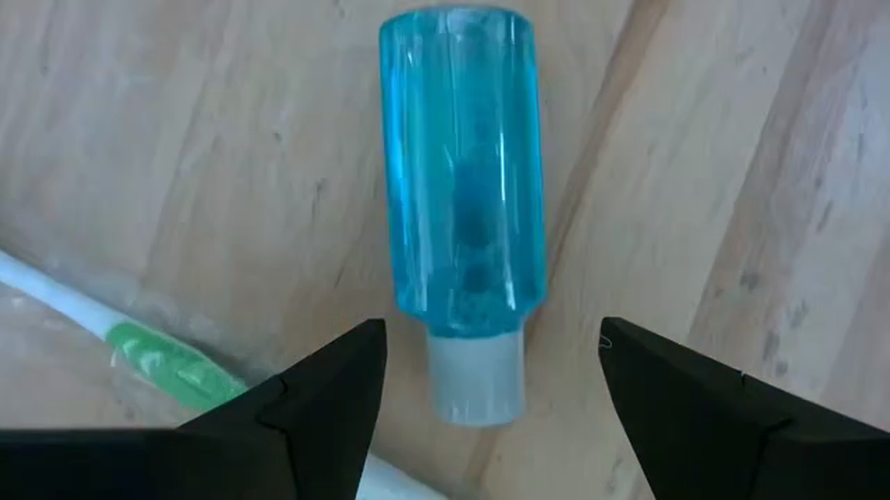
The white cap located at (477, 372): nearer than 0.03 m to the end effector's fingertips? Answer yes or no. Yes
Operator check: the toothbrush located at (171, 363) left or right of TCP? left
